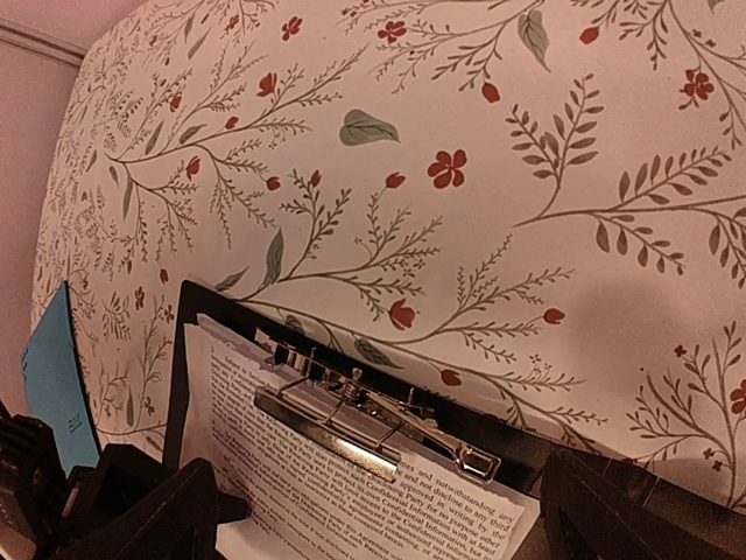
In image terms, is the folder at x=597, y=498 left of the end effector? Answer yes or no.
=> no
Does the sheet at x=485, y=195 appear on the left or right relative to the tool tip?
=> right
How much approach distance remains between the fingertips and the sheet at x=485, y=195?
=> 3.2in
